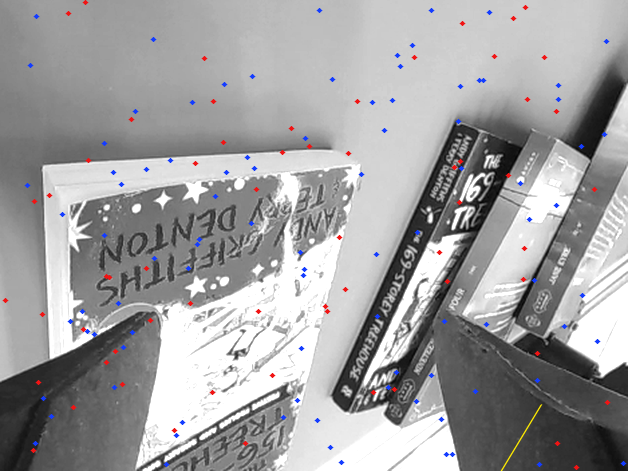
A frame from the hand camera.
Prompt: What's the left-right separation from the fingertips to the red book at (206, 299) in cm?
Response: Maybe 3.5 centimeters left.

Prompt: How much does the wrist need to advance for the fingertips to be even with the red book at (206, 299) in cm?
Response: Looks like 3.9 centimeters.

